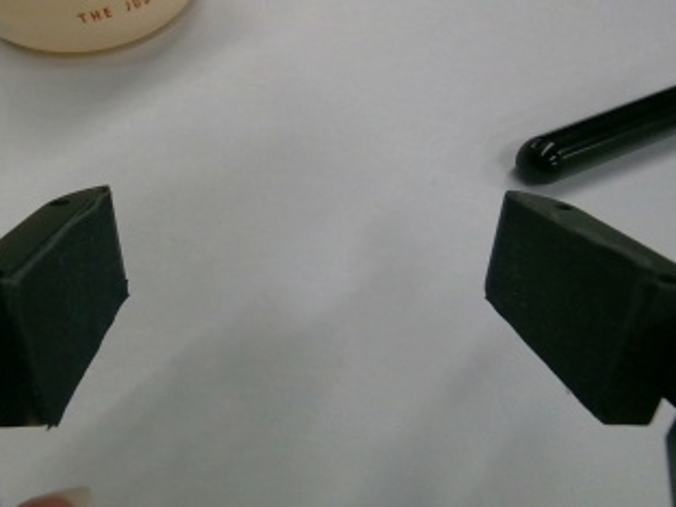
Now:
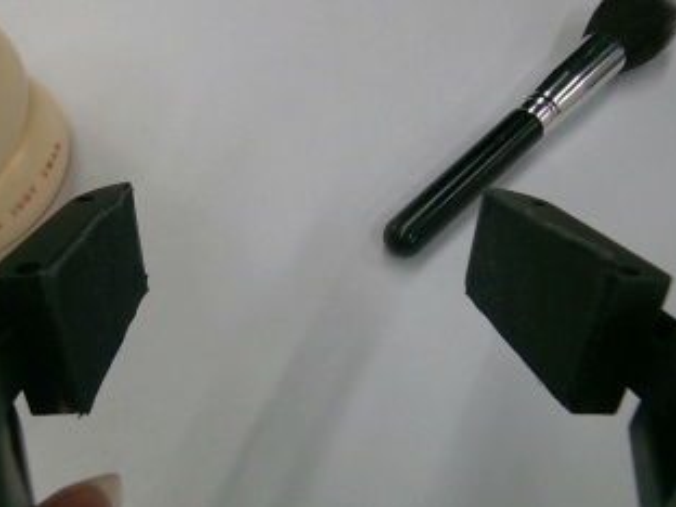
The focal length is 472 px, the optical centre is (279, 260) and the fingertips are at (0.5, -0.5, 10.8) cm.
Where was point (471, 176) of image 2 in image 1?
[625, 133]
